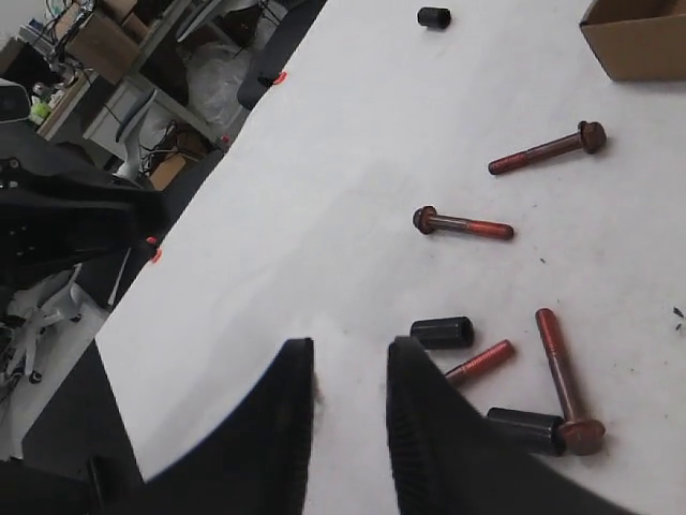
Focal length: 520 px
<question>Tell me the distance from the viewpoint to the point at (157, 25). Give it in cm. A rough figure will do. Leave out the unit.</question>
<answer>188</answer>
<question>Guess how far the point at (119, 133) is from the lens. Give it in cm. A rough figure will do. Leave out the unit.</question>
<answer>162</answer>
<question>Estimate the camera's range to the point at (220, 111). Give it in cm. A rough figure will do. Leave out the unit.</question>
<answer>210</answer>
<question>Find the distance between the point at (565, 442) and the camera. Give it in cm. A rough figure will do. Leave out the unit.</question>
<answer>23</answer>
<question>please estimate depth for the point at (34, 16)
Give it in cm. A rough figure will do. Leave out the unit.</question>
<answer>240</answer>
<question>How far does the camera sit from the point at (255, 185) in cm? A rough figure will do. Leave out the unit.</question>
<answer>57</answer>
<question>distance from camera to the point at (209, 274) in cm? A rough figure will do. Leave out the unit.</question>
<answer>54</answer>
